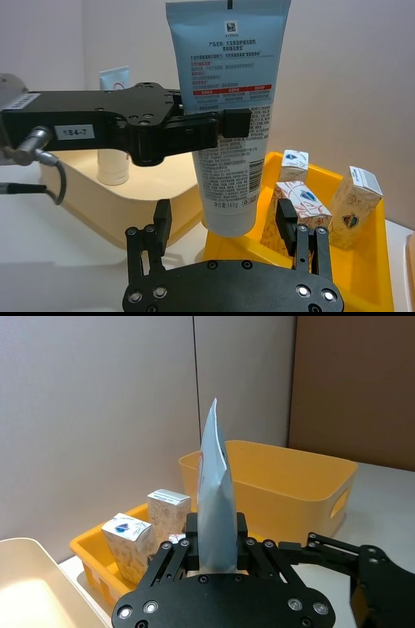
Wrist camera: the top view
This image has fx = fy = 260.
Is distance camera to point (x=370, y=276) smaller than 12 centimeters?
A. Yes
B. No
B

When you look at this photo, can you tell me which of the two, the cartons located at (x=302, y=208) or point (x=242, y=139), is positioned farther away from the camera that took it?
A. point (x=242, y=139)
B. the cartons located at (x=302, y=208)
B

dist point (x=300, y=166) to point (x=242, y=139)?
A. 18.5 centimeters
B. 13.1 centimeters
A

